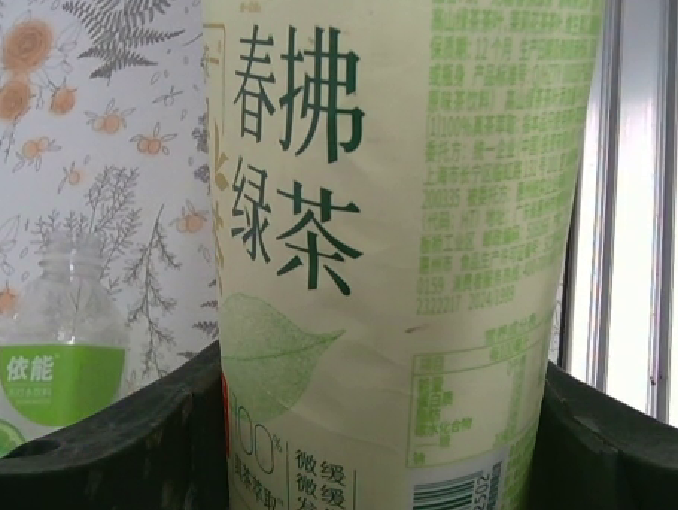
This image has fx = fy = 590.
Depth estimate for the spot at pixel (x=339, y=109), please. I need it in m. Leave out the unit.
0.063
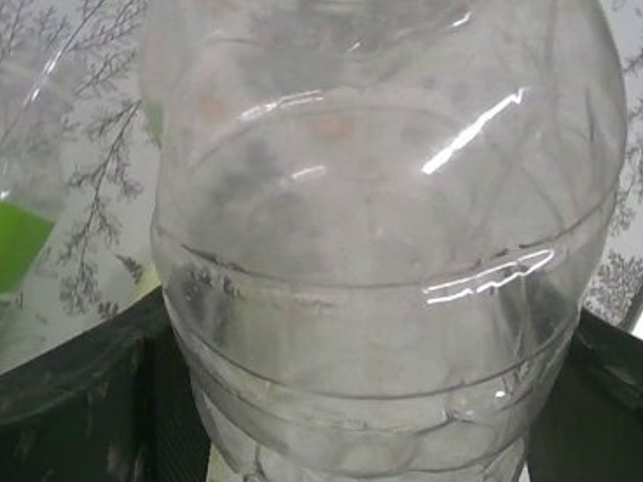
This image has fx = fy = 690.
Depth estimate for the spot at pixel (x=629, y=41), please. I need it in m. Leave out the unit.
0.327
